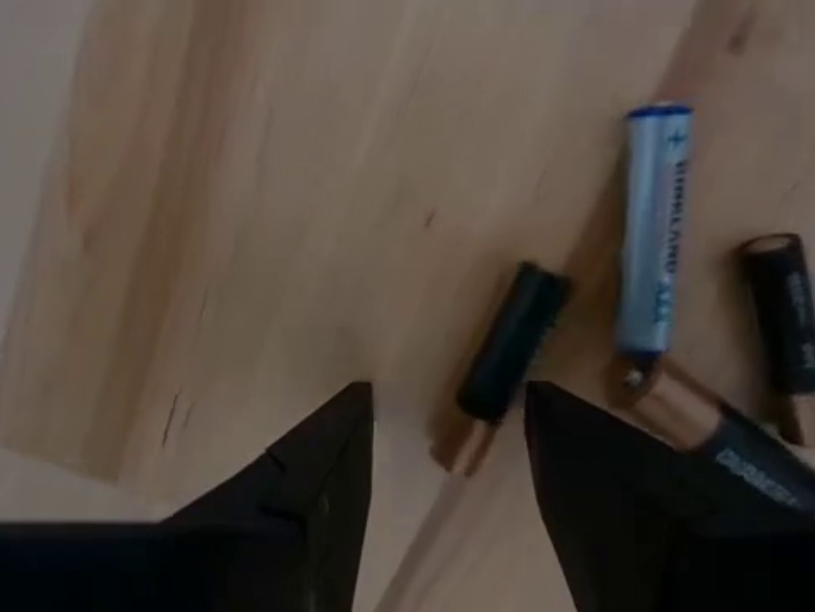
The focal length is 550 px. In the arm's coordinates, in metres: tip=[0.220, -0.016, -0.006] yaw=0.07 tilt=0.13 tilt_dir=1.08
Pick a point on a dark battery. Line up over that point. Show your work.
Dark battery: at (501, 345)
Going straight down, the gripper lands at: (445, 406)
Offset right in the image ≈ 0.009 m
Offset up in the image ≈ 0.014 m
Image right, in the arm's axes = (cos(yaw), sin(yaw)) = (cos(0.07), sin(0.07)) = (0.998, 0.070)
Image up, in the arm's axes = (-sin(yaw), cos(yaw)) = (-0.070, 0.998)
Move = offset right × image right + offset up × image up = 0.009 × (0.998, 0.070) + 0.014 × (-0.070, 0.998) = (0.008, 0.015) m
Goal = tip + move = (0.220, -0.016) + (0.008, 0.015) = (0.228, -0.001) m
Length of the move = √(0.008² + 0.015²) = 0.017 m
Already lined up (within 0.02 m)? 0.017 < 0.02, so yes
